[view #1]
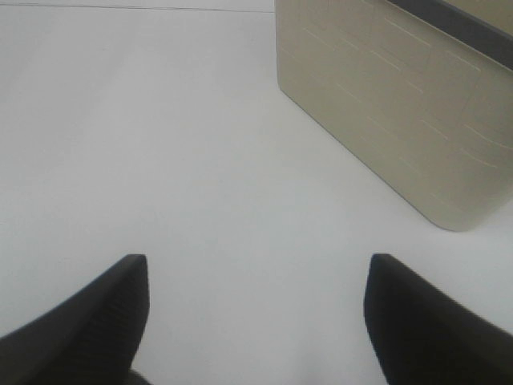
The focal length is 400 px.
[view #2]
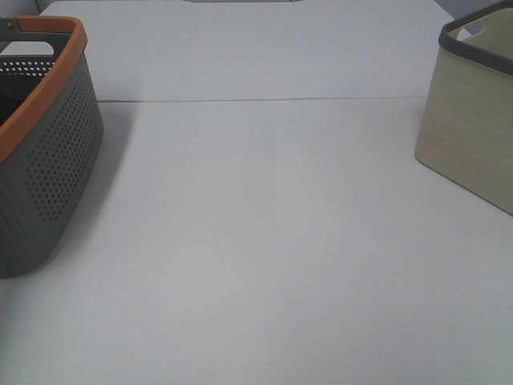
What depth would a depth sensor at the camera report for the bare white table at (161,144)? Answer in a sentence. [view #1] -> Along the camera's viewing axis, the bare white table at (161,144) is 0.489 m out.
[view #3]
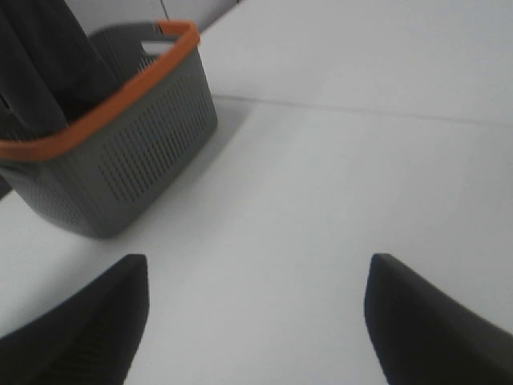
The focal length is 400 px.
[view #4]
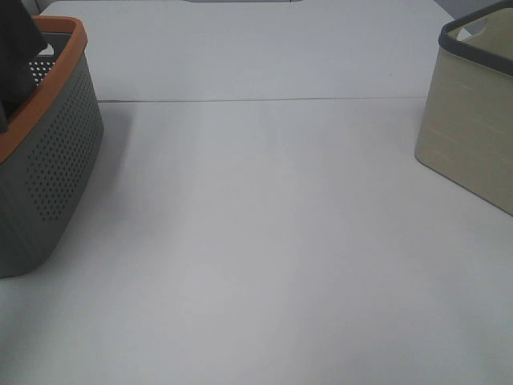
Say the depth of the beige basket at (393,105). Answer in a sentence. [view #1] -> The camera sees the beige basket at (393,105) at a depth of 0.373 m.
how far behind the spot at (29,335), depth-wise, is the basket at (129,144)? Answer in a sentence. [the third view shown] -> The front-to-back separation from the spot at (29,335) back to the basket at (129,144) is 0.487 m.
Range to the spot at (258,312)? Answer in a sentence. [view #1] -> Looking through the camera, the spot at (258,312) is about 0.355 m away.
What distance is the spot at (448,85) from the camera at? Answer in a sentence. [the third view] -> The spot at (448,85) sits 0.693 m from the camera.
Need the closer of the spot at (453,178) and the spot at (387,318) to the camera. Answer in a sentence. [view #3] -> Of the spot at (453,178) and the spot at (387,318), the one in front from the camera's view is the spot at (387,318).
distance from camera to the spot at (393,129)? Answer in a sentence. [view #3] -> The estimated depth of the spot at (393,129) from the camera is 0.646 m.
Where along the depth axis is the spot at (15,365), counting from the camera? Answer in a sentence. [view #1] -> The camera is separated from the spot at (15,365) by 0.064 m.
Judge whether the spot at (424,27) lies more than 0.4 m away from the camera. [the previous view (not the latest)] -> Yep.
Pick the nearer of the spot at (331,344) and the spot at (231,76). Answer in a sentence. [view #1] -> Of the spot at (331,344) and the spot at (231,76), the camera is closer to the spot at (331,344).
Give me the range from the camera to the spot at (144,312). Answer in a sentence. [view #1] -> From where the picture was taken, the spot at (144,312) is about 0.116 m away.
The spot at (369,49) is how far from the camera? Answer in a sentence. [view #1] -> The spot at (369,49) is at a depth of 0.365 m.
